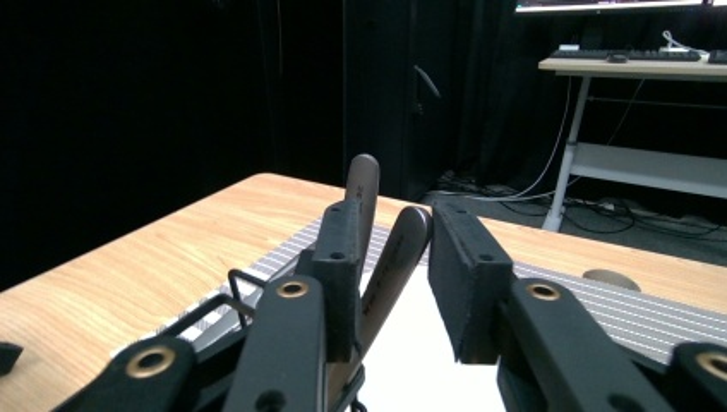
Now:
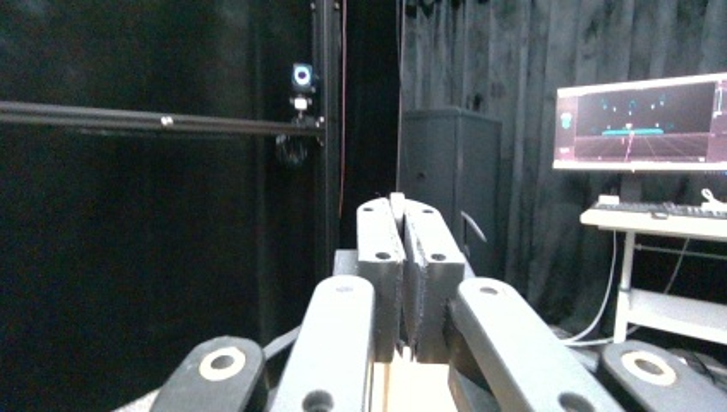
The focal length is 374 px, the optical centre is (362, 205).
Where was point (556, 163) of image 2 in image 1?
[519, 7]
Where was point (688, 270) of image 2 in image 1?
[633, 119]
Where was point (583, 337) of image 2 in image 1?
[528, 192]
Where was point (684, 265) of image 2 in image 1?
[630, 115]
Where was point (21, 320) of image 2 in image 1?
out of view
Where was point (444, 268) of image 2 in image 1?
on the gripper
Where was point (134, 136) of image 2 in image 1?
out of view
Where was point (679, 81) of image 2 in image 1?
out of view
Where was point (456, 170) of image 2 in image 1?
[410, 14]
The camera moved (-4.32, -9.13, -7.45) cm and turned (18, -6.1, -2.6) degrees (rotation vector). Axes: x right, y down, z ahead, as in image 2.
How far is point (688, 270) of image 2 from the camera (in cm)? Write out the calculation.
In image 1: (633, 119)
Lens distortion: small
With the camera's turn undone = (633, 119) rotated by (-18, 6.1, 2.6) degrees = (695, 250)
Shift in y = 250 - 270 = -20 px
Pixels from centre = 250 - 205 = 45 px
Depth = (focal length * move down - pixels from centre * move ahead) / shift = (374 * (-9.13) - 45 * (-7.45)) / (-20) = (-3414.62 - (-335.25)) / (-20) = -3079.37 / (-20) = 154.0 cm
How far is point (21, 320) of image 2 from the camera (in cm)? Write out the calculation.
In image 1: out of view, so can't triangulate
Estimated depth ≈ 91.6 cm
